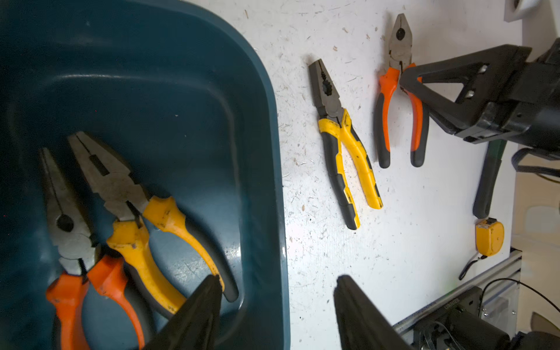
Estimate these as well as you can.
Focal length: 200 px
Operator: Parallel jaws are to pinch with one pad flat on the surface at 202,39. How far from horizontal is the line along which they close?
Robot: 5°
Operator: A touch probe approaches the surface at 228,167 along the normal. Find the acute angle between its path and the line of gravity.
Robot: 2°
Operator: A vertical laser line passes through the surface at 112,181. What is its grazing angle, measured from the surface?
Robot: 90°
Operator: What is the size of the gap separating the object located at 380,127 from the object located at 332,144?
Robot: 6.1 cm
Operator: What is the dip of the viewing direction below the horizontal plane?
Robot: 66°
